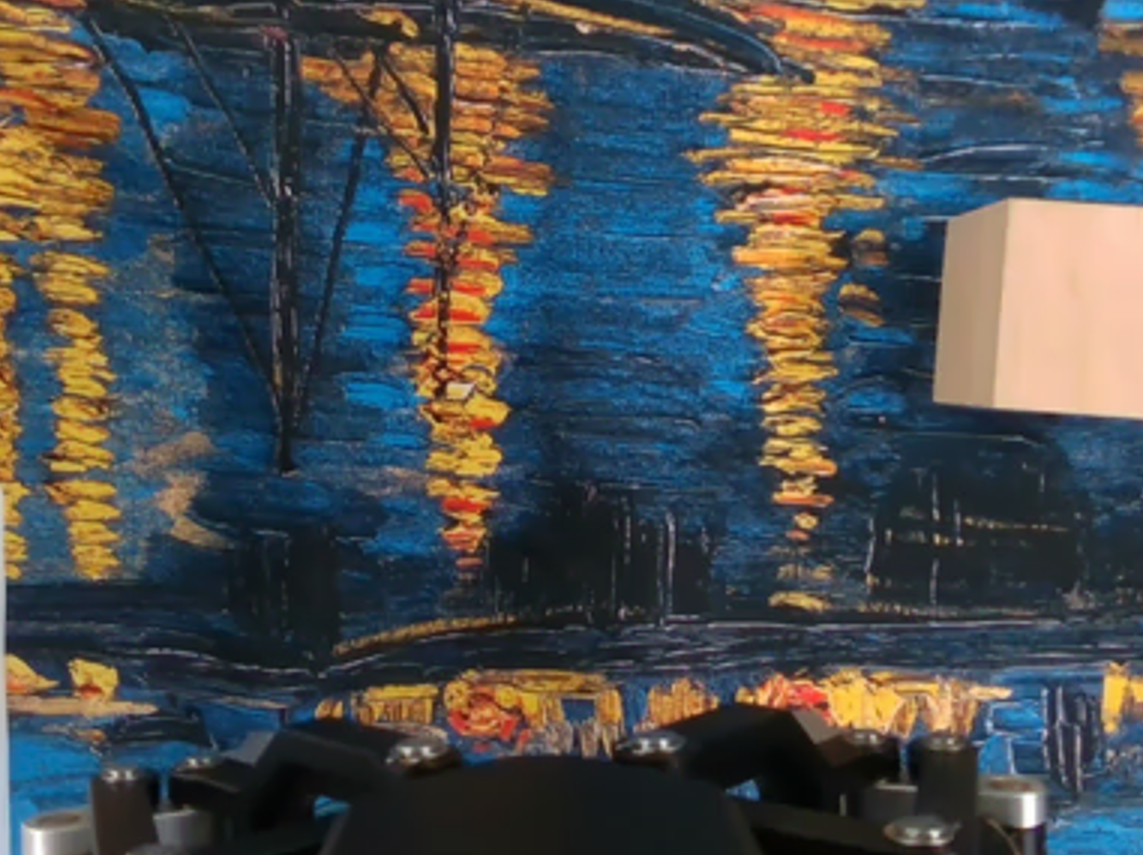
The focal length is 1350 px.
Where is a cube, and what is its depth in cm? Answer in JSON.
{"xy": [1069, 274], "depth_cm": 39.1}
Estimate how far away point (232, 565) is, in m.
0.446
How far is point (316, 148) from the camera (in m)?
0.445
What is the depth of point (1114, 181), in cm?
44.9
